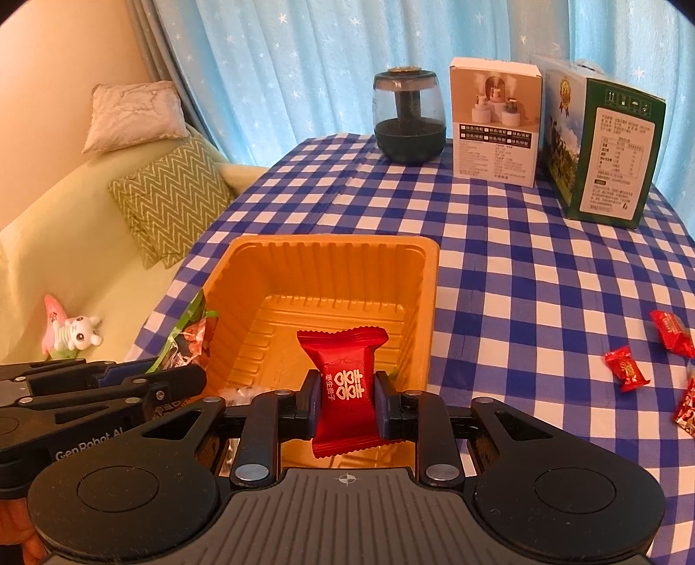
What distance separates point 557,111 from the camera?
334mm

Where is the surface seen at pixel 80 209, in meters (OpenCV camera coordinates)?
(-0.969, -0.336, 0.851)

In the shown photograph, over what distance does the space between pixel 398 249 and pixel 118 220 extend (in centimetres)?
117.2

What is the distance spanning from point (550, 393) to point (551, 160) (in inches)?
14.84

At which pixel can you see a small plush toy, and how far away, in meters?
(72, 332), 0.792 meters

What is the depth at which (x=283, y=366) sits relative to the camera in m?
0.298

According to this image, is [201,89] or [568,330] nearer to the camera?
[568,330]

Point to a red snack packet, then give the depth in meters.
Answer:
[345,373], 0.136 meters

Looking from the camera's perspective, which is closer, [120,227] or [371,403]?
[371,403]

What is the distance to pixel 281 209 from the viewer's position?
48.2 cm

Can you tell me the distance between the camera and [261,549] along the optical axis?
0.038m

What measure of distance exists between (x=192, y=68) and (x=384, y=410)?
4.679 ft

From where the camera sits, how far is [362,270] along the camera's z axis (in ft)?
1.026

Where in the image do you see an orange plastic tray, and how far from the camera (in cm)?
(428, 296), 24.3 cm

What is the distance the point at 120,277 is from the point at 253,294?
1067 mm

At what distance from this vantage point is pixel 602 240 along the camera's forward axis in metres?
0.326

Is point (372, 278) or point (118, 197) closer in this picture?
point (372, 278)

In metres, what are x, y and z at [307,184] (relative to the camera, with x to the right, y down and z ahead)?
(-0.067, -0.198, 0.525)

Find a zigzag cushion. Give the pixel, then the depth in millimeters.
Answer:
(170, 204), 990 millimeters

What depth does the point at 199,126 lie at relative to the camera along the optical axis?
115.7 centimetres

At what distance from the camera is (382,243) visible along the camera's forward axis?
293 mm
